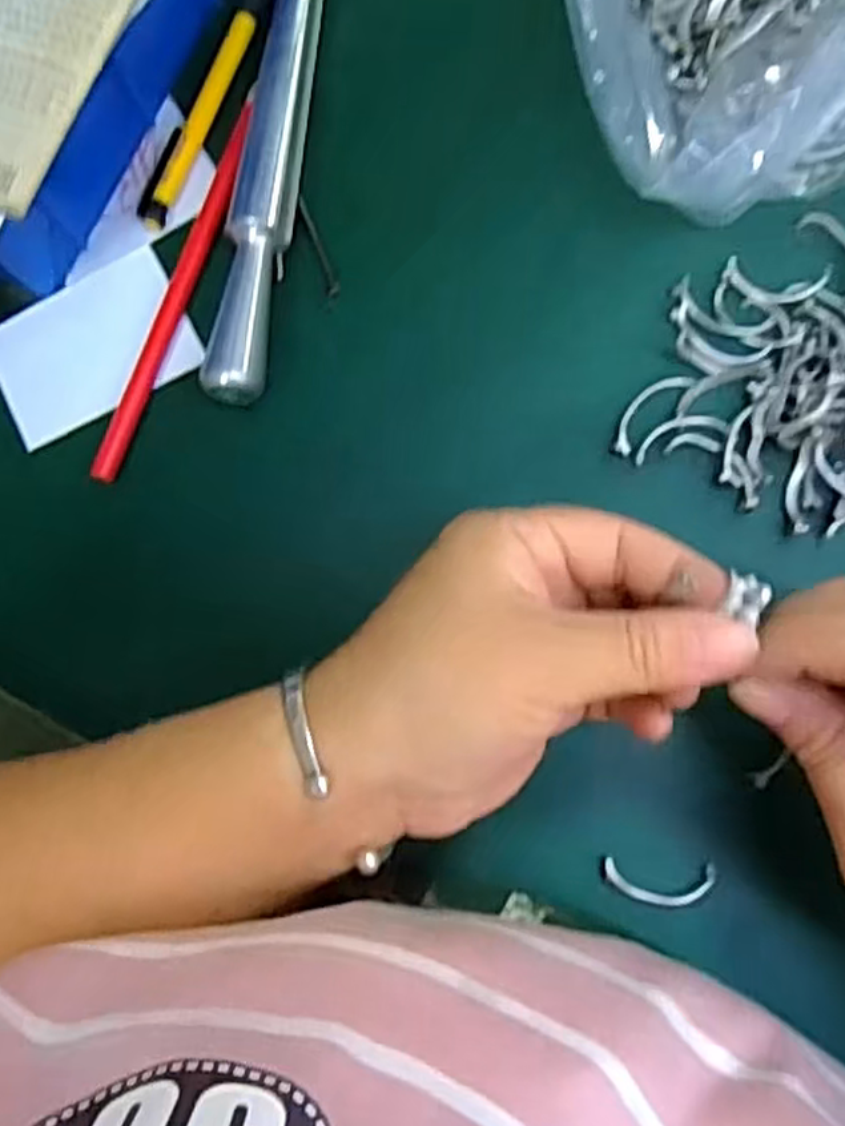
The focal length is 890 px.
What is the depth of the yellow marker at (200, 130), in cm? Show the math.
Opposite edges: (252, 11), (150, 225)
Actual size parallel to the image plane ≈ 9.1 cm
Size in pixels = sqrt((252 - 150)^2 + (225 - 11)^2) = 237 px
Distance from the camera = focal length * actual size / size in pixels = 890 * 9.1 / 237 = 34.2 cm
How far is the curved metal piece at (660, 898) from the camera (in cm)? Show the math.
Opposite edges: (599, 875), (715, 884)
Actual size parallel to the image plane ≈ 3.8 cm
Size in pixels = sqrt((715 - 599)^2 + (884 - 875)^2) = 116 px
Distance from the camera = focal length * actual size / size in pixels = 890 * 3.8 / 116 = 29.2 cm
